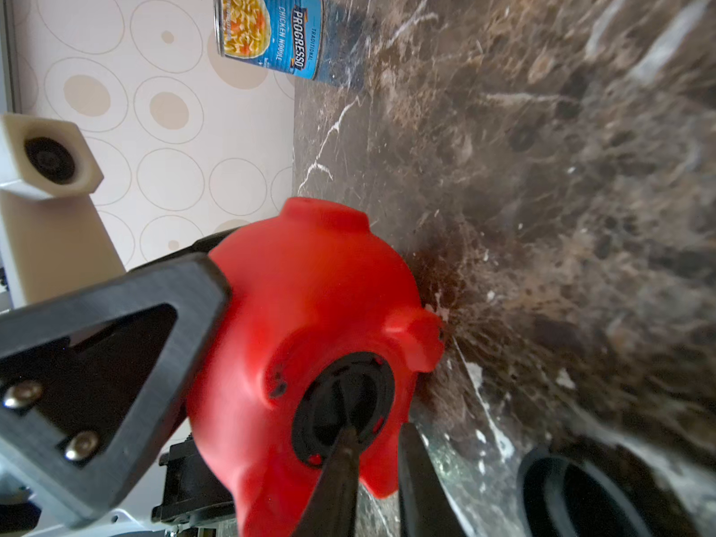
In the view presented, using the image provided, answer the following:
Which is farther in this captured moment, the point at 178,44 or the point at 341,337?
the point at 178,44

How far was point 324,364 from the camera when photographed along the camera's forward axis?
100mm

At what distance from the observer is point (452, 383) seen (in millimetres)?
125

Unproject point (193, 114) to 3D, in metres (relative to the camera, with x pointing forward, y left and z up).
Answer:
(0.572, 0.299, 0.264)

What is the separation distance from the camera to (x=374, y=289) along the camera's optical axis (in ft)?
0.354

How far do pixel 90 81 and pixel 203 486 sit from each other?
1.963 ft

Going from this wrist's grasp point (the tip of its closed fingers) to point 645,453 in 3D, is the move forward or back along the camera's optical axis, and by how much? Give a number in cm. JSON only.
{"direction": "back", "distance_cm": 3.3}

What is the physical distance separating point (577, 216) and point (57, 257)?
20.5 centimetres

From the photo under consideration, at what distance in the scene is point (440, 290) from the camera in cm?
13.4

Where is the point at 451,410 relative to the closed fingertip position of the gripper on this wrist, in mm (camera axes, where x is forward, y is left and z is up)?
(31, -33, -6)

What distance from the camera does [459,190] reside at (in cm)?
12.2

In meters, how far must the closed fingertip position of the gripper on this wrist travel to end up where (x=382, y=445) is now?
0.030

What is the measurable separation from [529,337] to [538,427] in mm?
25

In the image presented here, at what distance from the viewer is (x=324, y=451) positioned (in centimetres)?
10.6

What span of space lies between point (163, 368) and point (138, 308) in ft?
0.061

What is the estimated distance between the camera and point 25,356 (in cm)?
9.7

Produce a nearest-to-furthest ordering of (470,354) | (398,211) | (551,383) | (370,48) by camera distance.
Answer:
(551,383) < (470,354) < (398,211) < (370,48)

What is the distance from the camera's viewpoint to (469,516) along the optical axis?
11.5cm

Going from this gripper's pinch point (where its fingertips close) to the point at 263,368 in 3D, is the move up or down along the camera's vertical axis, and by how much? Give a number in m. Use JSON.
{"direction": "up", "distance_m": 0.023}

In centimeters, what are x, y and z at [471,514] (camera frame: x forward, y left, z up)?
(11.4, -4.4, -8.9)

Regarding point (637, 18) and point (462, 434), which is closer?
point (637, 18)

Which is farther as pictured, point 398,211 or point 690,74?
point 398,211

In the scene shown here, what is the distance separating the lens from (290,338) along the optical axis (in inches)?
3.59

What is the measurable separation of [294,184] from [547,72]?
51.3 centimetres

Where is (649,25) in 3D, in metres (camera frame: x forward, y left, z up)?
(0.061, -0.064, 0.050)

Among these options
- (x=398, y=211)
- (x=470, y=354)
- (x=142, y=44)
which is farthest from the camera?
(x=142, y=44)

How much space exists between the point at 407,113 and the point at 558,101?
0.093 meters
